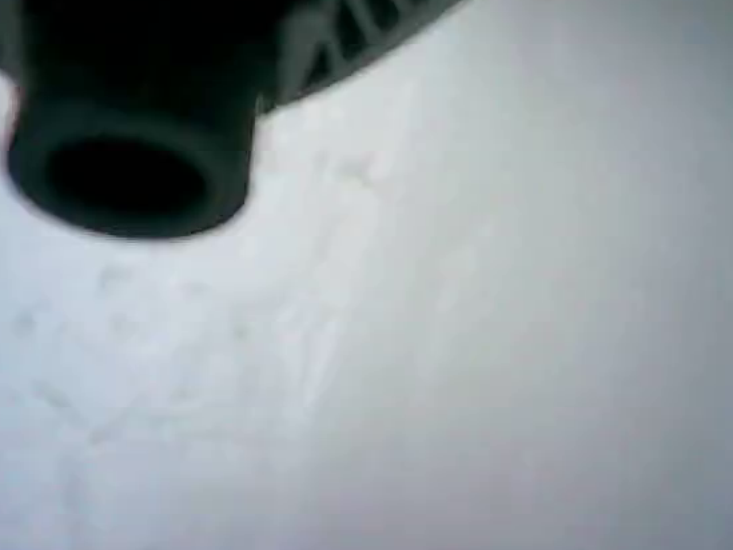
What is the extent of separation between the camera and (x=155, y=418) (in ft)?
0.767

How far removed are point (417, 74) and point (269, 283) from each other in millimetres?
92

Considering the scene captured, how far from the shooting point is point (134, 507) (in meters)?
0.239

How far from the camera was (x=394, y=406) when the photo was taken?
0.757ft

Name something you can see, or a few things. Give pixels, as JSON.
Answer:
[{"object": "black sleeve", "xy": [130, 160]}]

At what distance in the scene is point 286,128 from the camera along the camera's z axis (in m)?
0.216

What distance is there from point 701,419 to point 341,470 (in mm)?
142

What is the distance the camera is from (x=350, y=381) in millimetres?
230

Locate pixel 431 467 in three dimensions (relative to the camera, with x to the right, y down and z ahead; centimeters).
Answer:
(2.6, 7.5, 23.4)

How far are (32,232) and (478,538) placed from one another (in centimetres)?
20.4

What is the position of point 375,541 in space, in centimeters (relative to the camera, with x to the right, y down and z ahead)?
(0.4, 10.6, 23.9)

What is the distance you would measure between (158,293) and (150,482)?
7.5 centimetres

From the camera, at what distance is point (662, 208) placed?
21.7cm

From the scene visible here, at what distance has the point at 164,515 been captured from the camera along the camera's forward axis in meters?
0.240

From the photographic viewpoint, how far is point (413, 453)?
0.766ft
